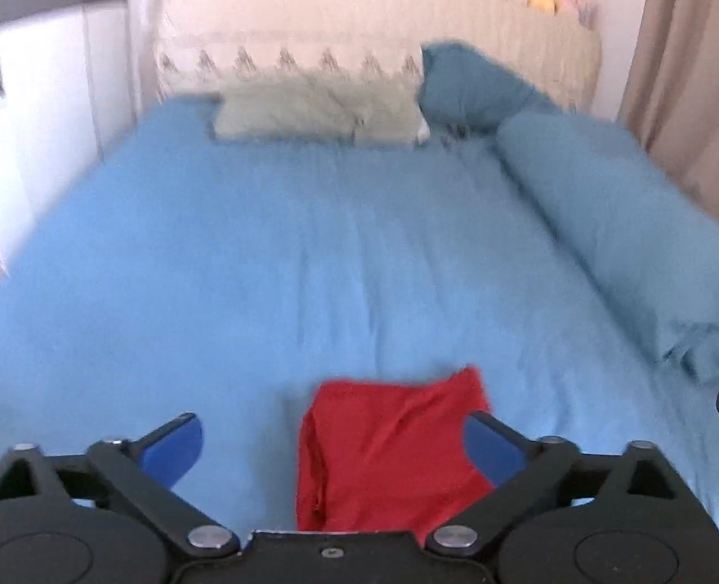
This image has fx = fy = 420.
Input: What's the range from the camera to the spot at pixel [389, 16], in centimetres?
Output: 128.0 centimetres
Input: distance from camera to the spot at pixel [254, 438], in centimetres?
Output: 44.5 centimetres
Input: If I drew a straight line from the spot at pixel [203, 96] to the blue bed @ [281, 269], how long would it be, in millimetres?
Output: 1074 millimetres
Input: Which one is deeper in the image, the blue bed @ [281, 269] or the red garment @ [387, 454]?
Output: the blue bed
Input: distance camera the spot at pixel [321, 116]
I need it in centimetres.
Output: 115.0 centimetres
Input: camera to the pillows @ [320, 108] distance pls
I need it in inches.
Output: 45.4 inches
